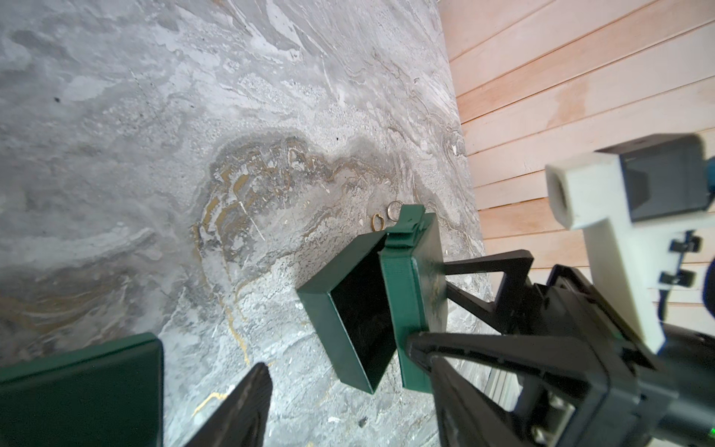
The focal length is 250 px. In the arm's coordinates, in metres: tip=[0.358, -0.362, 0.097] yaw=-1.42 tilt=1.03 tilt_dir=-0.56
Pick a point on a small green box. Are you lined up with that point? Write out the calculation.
Small green box: at (339, 323)
Going straight down, the gripper lands at: (252, 344)
Error right in the image: about 0.040 m
Error up in the image: about 0.009 m
Image right, in the arm's axes = (cos(yaw), sin(yaw)) = (cos(-1.42), sin(-1.42)) = (0.150, -0.989)
Image up, in the arm's axes = (-sin(yaw), cos(yaw)) = (0.989, 0.150)
Move = error right * image right + error up * image up = 0.040 * (0.150, -0.989) + 0.009 * (0.989, 0.150) = (0.015, -0.038) m
Target = tip + move = (0.358, -0.362) + (0.015, -0.038) = (0.373, -0.400) m
Distance to move = sqrt(0.015^2 + (-0.038)^2) = 0.041 m
Lined up (within 0.02 m)? 0.041 >= 0.02, so no
